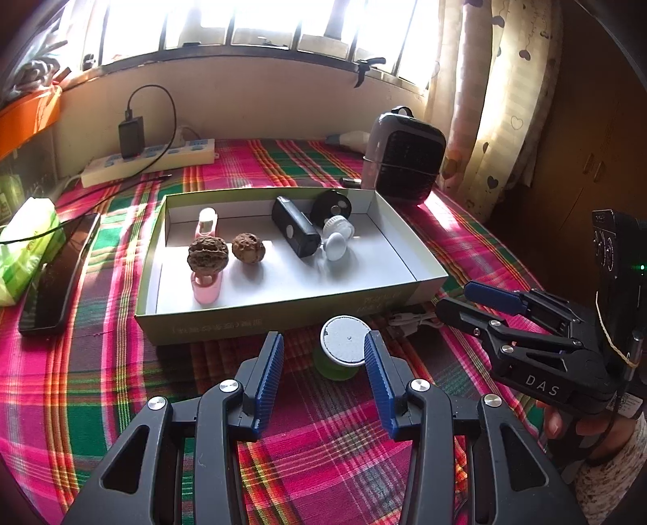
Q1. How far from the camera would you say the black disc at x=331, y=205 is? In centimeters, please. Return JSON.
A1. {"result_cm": 26.0}

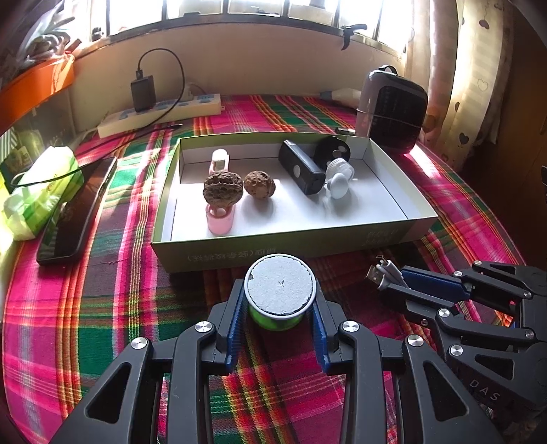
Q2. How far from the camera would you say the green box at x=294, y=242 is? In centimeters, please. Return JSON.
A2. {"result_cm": 14.3}

